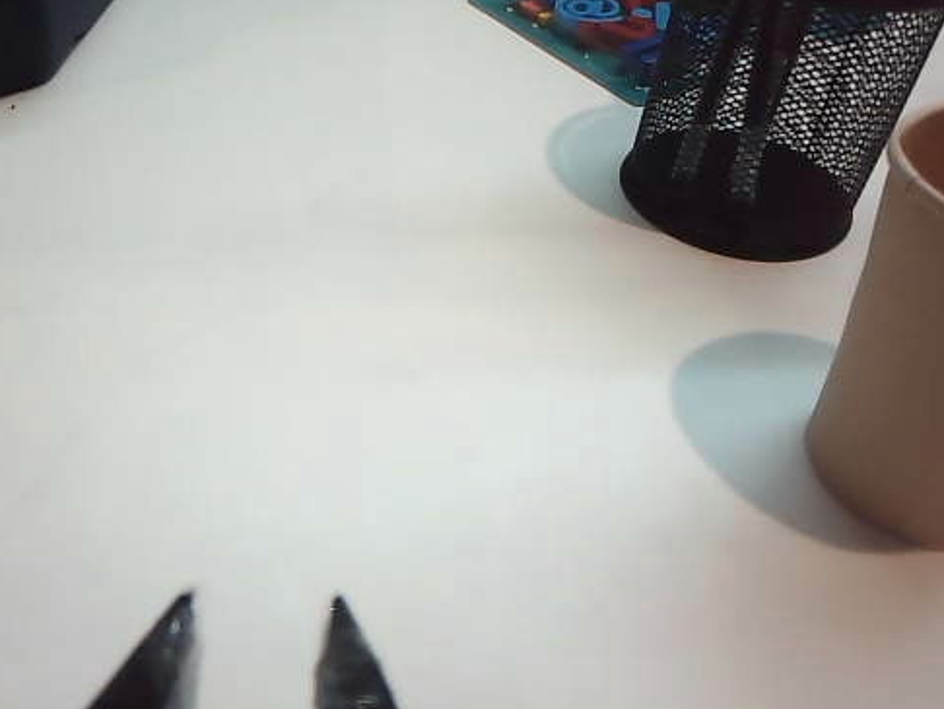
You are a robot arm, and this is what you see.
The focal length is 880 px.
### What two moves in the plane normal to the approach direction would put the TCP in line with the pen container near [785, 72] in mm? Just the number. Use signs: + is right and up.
(+139, +4)

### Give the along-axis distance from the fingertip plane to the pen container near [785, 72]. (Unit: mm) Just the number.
200

